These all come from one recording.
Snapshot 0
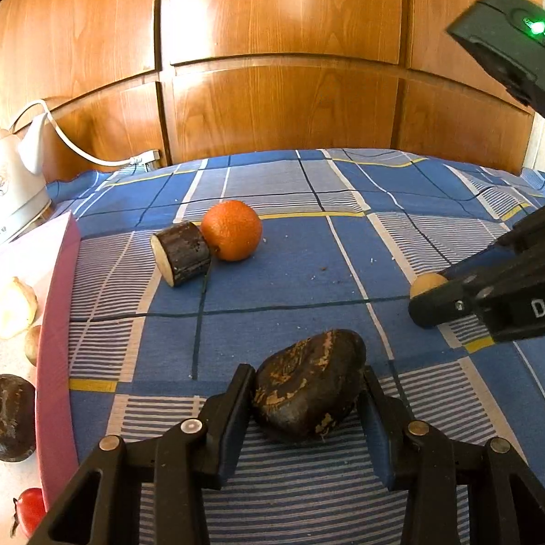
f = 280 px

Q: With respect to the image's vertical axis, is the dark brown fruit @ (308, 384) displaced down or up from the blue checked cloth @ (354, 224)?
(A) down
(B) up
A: A
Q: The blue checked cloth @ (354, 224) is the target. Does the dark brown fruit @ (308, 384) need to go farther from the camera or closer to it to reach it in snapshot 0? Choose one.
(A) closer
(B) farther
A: B
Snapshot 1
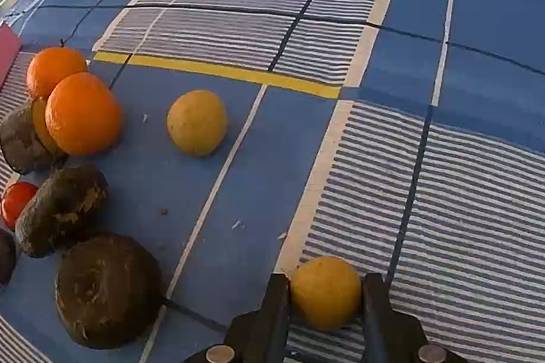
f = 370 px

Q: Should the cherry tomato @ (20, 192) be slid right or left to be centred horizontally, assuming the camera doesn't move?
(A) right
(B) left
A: A
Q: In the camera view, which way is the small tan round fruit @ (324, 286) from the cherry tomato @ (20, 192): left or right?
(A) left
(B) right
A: B
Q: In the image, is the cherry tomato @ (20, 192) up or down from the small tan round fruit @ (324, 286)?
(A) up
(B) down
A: A
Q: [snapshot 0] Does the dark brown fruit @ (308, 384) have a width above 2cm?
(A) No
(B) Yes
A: B
